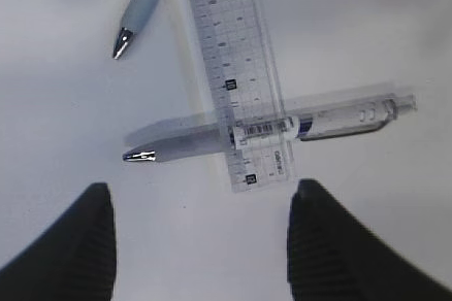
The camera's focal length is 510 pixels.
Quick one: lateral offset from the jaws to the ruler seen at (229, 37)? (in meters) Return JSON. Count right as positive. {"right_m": 0.016}
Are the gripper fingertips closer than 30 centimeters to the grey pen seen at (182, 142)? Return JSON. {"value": true}
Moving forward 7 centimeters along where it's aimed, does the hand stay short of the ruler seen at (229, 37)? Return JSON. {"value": true}
